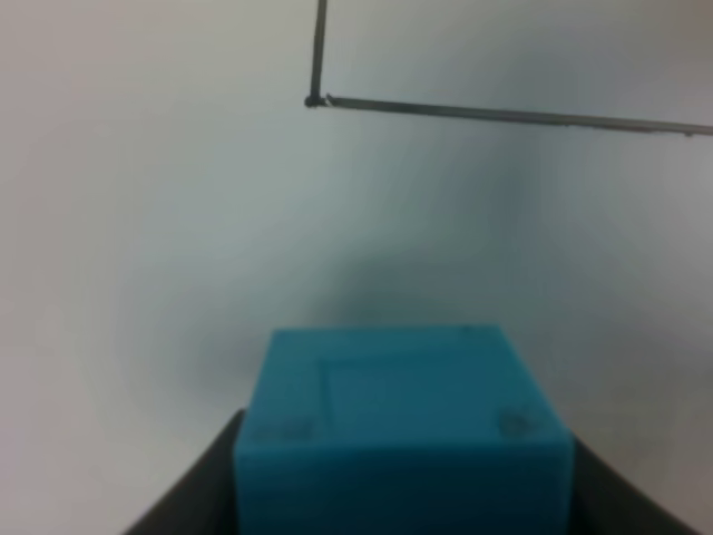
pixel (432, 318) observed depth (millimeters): 175
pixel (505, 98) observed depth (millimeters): 168
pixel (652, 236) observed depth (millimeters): 169
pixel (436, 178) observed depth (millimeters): 172
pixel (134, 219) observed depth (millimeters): 177
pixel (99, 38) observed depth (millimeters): 173
